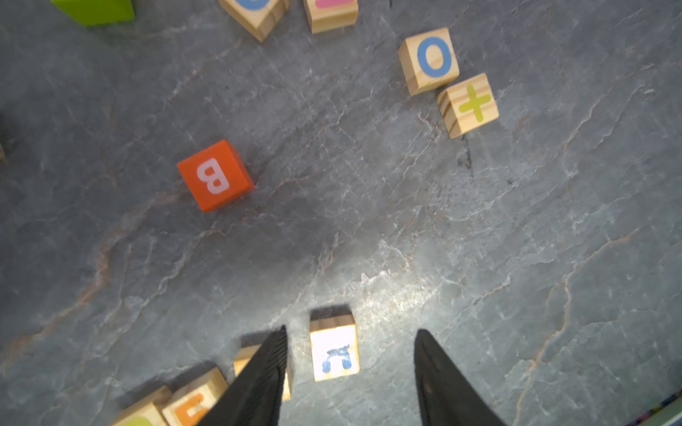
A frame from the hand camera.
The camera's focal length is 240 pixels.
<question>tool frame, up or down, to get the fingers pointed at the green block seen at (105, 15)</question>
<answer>up</answer>
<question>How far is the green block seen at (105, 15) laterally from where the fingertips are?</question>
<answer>left 13.3 cm</answer>
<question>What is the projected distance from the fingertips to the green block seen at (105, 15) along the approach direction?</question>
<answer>10.4 cm</answer>
